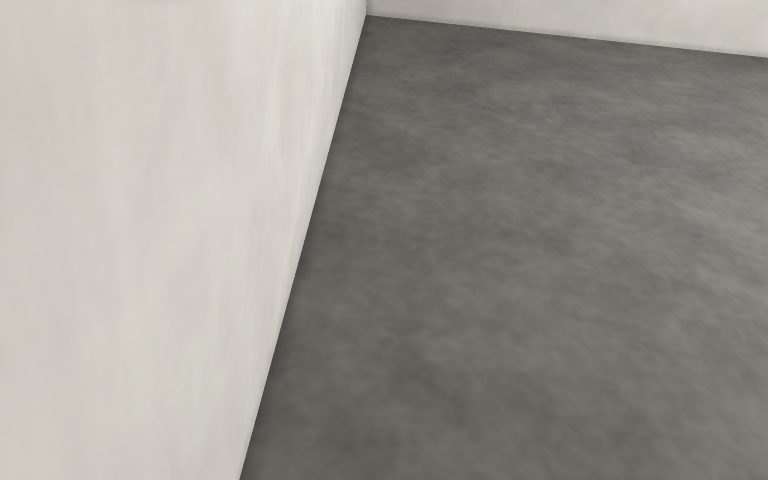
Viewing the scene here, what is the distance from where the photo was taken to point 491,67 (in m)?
3.059

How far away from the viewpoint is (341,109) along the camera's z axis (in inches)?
98.17

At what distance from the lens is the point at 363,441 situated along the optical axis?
4.006 ft

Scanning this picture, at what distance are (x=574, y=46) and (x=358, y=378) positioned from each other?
9.105 ft

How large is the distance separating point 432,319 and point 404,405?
283mm

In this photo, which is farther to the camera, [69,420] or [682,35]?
[682,35]

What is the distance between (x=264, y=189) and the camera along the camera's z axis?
1.083 m

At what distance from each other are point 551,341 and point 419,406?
0.403 metres

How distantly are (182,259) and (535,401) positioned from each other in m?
0.935

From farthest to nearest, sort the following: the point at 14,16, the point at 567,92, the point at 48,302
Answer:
the point at 567,92, the point at 48,302, the point at 14,16

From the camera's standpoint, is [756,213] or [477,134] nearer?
[756,213]

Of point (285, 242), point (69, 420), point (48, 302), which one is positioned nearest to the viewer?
point (48, 302)

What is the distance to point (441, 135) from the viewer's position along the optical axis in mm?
2381

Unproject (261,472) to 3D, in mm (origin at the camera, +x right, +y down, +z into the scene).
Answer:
(-229, 435, 1146)

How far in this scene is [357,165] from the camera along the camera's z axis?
212.8 centimetres

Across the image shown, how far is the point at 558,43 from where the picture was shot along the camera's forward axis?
348.3 cm

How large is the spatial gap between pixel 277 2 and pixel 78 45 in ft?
2.237

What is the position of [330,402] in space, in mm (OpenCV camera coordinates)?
(-113, 342, 1292)

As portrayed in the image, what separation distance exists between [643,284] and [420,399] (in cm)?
79.5

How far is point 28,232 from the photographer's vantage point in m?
0.368

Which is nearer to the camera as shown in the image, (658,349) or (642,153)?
(658,349)

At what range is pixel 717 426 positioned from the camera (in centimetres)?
133.2

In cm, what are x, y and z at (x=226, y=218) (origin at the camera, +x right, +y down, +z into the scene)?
(-21.5, -2.9, 83.7)
